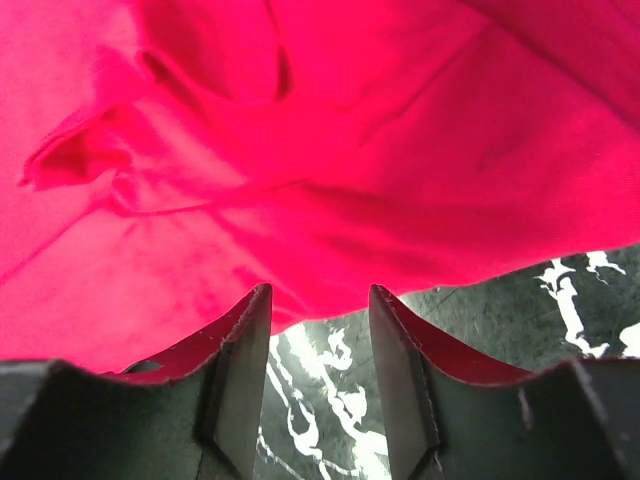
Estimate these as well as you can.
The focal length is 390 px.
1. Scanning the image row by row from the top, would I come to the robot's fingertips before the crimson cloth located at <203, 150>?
No
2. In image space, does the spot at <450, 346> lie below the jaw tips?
Yes
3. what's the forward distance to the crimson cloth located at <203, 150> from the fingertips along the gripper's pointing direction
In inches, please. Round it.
3 in
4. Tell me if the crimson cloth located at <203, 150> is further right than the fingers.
No
